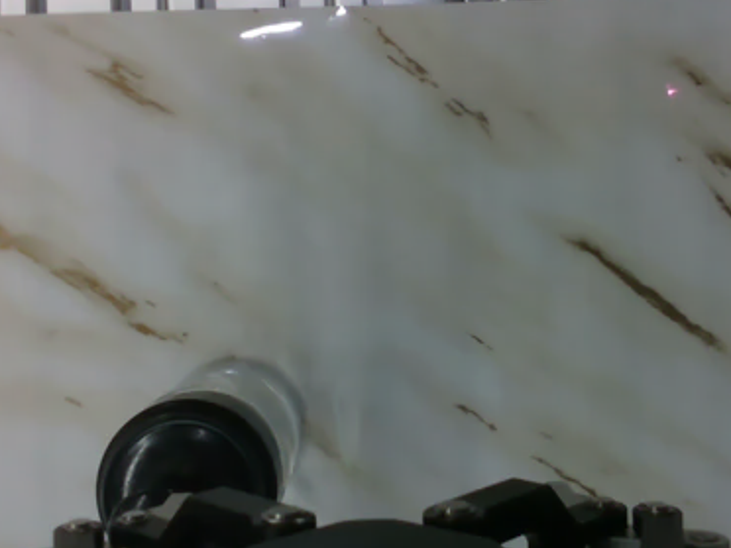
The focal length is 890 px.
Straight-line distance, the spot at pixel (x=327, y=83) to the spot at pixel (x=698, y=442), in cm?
About 25.0 centimeters.
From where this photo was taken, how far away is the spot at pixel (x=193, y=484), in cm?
That's 31.1 centimeters.
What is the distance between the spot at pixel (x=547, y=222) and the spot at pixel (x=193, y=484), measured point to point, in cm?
Straight line: 21.1 centimeters.
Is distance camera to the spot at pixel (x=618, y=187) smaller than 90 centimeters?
yes
